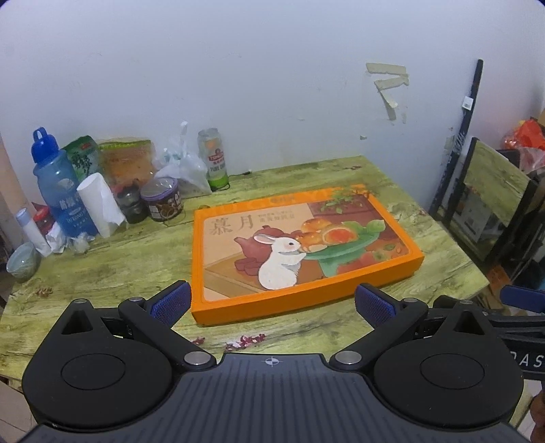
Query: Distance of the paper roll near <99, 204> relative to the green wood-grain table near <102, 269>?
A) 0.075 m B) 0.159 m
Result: B
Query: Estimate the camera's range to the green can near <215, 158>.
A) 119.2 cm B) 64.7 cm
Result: B
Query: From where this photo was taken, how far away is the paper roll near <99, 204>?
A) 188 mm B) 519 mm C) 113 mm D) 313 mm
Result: B
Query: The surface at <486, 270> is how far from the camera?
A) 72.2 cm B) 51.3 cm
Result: A
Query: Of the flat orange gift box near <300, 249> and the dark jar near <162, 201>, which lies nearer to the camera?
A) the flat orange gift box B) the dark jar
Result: A
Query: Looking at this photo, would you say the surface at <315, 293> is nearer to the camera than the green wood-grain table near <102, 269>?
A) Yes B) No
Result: A
